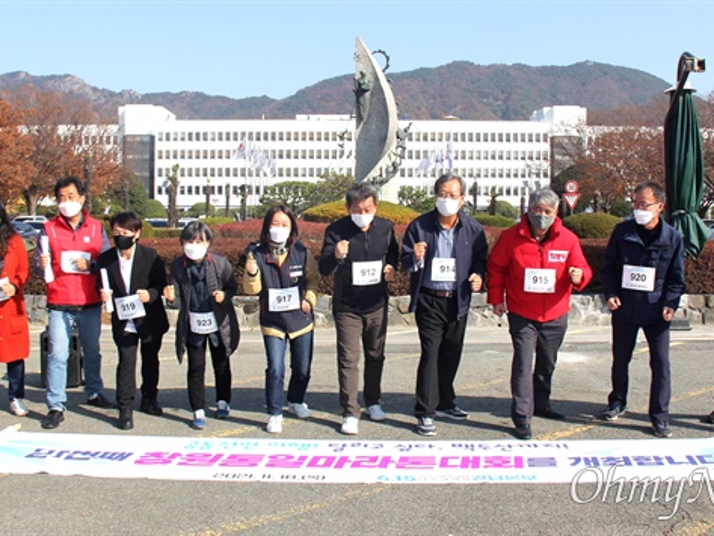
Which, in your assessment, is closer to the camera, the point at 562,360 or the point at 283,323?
the point at 283,323

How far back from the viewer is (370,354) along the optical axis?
6534mm

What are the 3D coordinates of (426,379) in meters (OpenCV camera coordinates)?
(0.53, 0.84, 6.24)

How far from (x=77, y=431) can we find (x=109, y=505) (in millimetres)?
1825

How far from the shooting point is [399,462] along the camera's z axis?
5.45 meters

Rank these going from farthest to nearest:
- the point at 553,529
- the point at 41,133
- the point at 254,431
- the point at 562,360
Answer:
the point at 41,133 > the point at 562,360 > the point at 254,431 > the point at 553,529

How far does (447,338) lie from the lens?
6.40 metres

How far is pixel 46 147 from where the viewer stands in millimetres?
56971

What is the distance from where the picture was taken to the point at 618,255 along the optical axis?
6.39 meters

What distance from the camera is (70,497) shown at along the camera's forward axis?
16.0 ft

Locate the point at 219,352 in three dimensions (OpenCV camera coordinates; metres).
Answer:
(-1.11, 0.68, 6.71)

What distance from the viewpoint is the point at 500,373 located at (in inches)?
346

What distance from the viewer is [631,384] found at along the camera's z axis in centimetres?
809

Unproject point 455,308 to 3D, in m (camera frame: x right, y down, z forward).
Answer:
(0.75, 0.31, 6.29)

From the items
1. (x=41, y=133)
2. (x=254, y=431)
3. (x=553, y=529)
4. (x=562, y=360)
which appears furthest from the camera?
(x=41, y=133)

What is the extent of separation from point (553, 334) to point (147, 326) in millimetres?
3216

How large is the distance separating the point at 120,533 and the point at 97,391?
3.13m

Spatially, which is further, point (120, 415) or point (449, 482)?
point (120, 415)

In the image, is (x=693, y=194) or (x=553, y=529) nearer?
(x=553, y=529)

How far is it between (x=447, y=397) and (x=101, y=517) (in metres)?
3.02

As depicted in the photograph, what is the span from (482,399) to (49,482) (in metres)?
3.82

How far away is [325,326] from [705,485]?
8.73 meters

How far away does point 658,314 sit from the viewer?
6.17 metres
